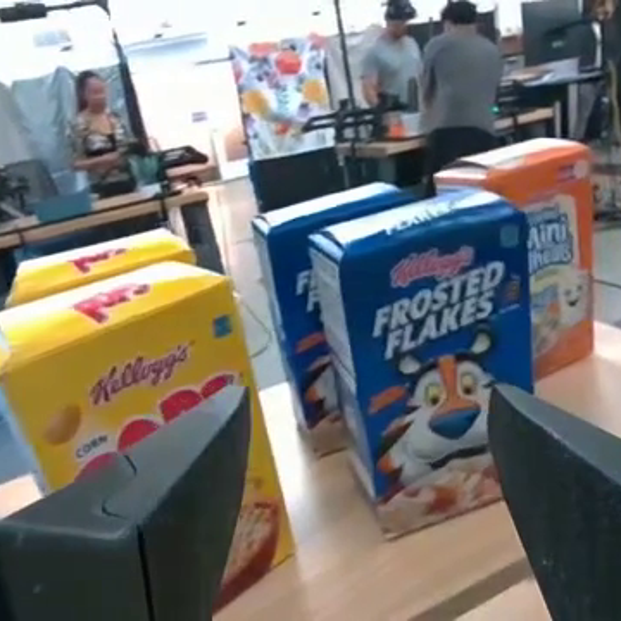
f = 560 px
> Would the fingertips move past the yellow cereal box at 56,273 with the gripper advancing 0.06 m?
no
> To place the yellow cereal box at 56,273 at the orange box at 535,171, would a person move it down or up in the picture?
up
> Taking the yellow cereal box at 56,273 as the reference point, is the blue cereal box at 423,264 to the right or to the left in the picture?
right
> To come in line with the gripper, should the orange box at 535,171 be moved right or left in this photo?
left
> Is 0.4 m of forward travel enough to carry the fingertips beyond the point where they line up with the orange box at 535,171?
yes
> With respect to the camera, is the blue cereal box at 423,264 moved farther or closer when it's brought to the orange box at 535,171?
farther
